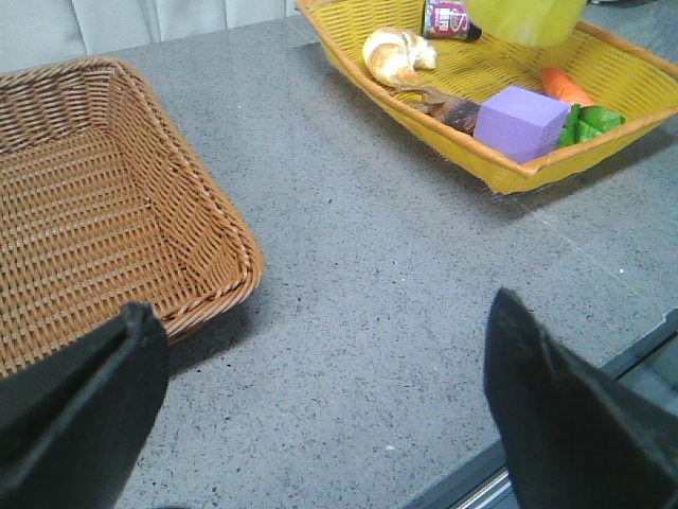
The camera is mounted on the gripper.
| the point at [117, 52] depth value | 0.674 meters |
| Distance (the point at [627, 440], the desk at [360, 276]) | 0.347 meters |
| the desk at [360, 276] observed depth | 0.415 meters |
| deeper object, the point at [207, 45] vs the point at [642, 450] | the point at [207, 45] |
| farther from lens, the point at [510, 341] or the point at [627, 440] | the point at [510, 341] |
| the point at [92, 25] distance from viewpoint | 0.640 meters |
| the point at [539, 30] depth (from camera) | 0.481 meters |
